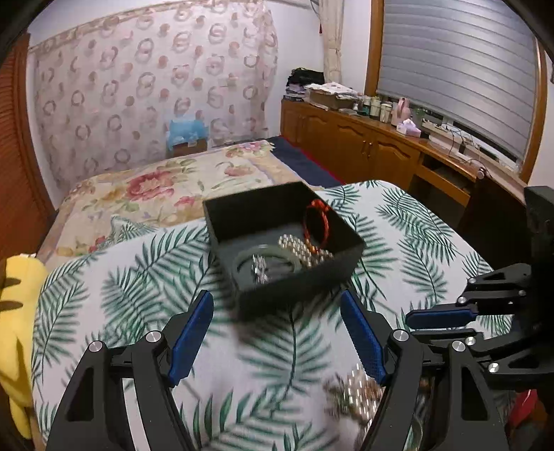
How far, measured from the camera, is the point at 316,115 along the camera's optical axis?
1.676 meters

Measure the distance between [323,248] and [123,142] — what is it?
6.514 feet

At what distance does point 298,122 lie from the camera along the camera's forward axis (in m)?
1.897

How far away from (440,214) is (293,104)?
162.4 cm

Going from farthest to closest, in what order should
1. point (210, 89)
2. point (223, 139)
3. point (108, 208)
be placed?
point (223, 139), point (210, 89), point (108, 208)

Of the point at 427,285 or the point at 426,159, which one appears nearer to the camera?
the point at 427,285

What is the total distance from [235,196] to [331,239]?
0.390 ft

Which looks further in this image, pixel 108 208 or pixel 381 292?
pixel 108 208

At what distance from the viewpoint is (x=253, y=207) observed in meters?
0.265

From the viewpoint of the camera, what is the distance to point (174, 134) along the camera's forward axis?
1.653m

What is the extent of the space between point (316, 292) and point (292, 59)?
2322 millimetres

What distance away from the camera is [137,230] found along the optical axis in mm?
543

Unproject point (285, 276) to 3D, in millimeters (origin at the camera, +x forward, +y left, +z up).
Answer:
(160, -7, -38)

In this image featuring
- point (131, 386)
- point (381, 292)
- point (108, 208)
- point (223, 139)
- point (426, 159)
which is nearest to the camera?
point (131, 386)

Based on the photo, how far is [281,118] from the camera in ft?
6.916

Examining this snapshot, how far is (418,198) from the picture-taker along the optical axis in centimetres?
126.6

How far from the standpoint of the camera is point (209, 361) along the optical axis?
0.151 metres

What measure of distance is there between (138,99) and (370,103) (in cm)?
193.5

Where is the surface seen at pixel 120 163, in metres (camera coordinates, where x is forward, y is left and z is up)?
(1.533, 1.402, 0.572)

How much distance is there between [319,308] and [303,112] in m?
1.955

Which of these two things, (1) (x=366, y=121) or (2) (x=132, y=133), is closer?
(1) (x=366, y=121)

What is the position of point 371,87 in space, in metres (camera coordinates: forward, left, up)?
(1.516, -0.834, 1.235)

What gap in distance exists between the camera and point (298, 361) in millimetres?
157
